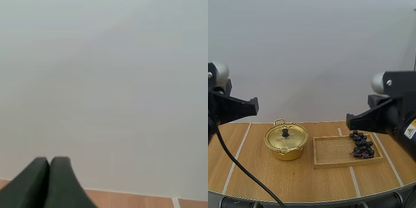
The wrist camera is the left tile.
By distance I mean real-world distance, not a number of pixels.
est. distance point (85, 171) to point (77, 200)	53.0 cm.
dist point (179, 104) to point (82, 182)	24.7 cm.
sensor-to-point (95, 171) distance	59.9 cm.
measured distance point (38, 133) to point (95, 171)	13.6 cm.
depth of point (91, 10)	47.6 cm.
